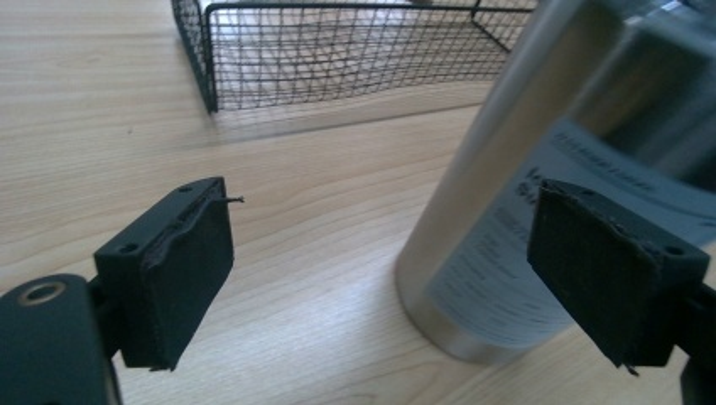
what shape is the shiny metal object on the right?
roughly cylindrical
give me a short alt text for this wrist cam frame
Black gripper near a labelled metal cylinder and wire basket
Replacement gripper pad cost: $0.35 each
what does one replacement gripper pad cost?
$0.35
With the surface at (593,140) as zero, what's the depth of the canister at (507,211)? Reply in plain English.
Depth difference is 1.2 inches.
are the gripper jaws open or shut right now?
open
